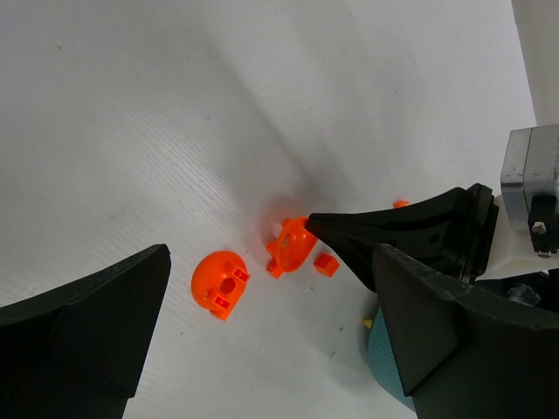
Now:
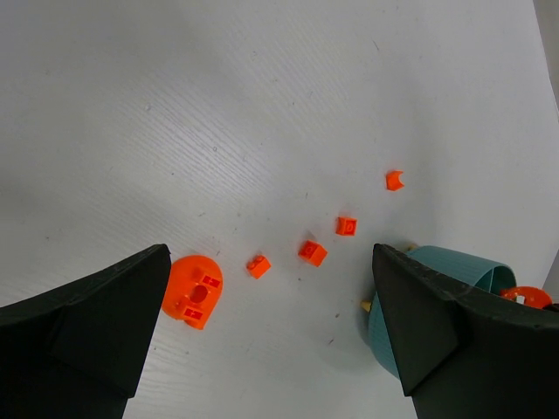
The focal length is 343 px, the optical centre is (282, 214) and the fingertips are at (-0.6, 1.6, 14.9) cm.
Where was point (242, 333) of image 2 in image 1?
[257, 331]
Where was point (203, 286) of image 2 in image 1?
[232, 279]
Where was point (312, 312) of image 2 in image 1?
[319, 321]
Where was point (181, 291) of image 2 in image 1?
[213, 282]
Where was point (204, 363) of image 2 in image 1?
[221, 355]
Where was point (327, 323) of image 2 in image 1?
[331, 335]
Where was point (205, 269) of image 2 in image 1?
[235, 264]
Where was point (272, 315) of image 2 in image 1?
[284, 318]
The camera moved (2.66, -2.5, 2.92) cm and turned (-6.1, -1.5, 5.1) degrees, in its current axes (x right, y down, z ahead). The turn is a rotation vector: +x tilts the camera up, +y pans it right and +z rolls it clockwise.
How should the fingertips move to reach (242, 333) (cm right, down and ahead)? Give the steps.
Same point in image 1: (257, 331)
Lens distortion: small
Without the rotation = (257, 331) rotated by (6.1, 1.5, -5.1) degrees = (275, 293)
Shift in y = 293 - 333 = -40 px
Pixels from centre = 293 - 214 = 79 px
Depth = (focal length × move down - pixels from centre × move ahead) / shift = (343 × (-2.5) - 79 × 2.92) / (-40) = (-857.5 - 230.68) / (-40) = -1088.18 / (-40) = 27.2 cm
Right of the camera = (x - centre x) × depth / focal length = (242 - 282) × 27.2 / 343 = -3.2 cm
Down from the camera = (y - centre y) × depth / focal length = (333 - 214) × 27.2 / 343 = 9.4 cm
From the fingertips = (right, down, depth) - fingertips = (-3.2, 9.4, 27.2) - (-0.6, 1.6, 14.9) = (-2.6, 7.8, 12.3) cm
Would closing now pinch that exact spot? no
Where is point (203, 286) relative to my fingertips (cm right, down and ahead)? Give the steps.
Same point in image 1: (232, 279)
Lens distortion: small
Without the rotation = (232, 279) rotated by (6.1, 1.5, -5.1) degrees = (246, 245)
Shift in x = 246 - 203 = 43 px
Pixels from centre = 246 - 282 = -36 px
Depth = (focal length × move right - pixels from centre × move ahead) / shift = (343 × 2.66 - (-36) × 2.92) / 43 = (912.38 - (-105.12)) / 43 = 1017.5 / 43 = 23.7 cm
Right of the camera = (x - centre x) × depth / focal length = (203 - 282) × 23.7 / 343 = -5.5 cm
Down from the camera = (y - centre y) × depth / focal length = (286 - 214) × 23.7 / 343 = 5.0 cm
From the fingertips = (right, down, depth) - fingertips = (-5.5, 5.0, 23.7) - (-0.6, 1.6, 14.9) = (-4.9, 3.4, 8.8) cm
Would closing now pinch that exact spot? no
